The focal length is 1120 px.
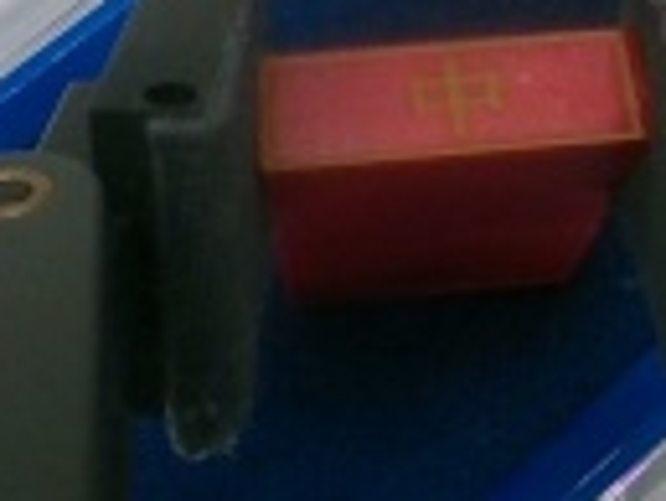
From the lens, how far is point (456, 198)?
0.096 meters

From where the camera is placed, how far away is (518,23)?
0.442 ft

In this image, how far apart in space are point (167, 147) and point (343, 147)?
0.054ft

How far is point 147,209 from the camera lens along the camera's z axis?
8.0cm

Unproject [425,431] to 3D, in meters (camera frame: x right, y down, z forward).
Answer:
(0.010, 0.020, 0.125)

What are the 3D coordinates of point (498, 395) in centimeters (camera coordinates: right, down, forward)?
(1.8, 1.6, 12.5)

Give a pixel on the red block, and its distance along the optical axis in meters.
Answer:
(446, 157), 0.088 meters

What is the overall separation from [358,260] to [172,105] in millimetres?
33

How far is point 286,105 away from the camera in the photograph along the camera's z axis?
9.1 cm

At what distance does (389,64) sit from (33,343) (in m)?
0.041

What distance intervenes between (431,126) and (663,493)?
68mm

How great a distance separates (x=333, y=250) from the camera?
10.5cm

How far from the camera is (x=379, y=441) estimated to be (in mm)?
126

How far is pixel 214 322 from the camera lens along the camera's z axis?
3.30 inches

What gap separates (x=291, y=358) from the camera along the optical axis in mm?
129
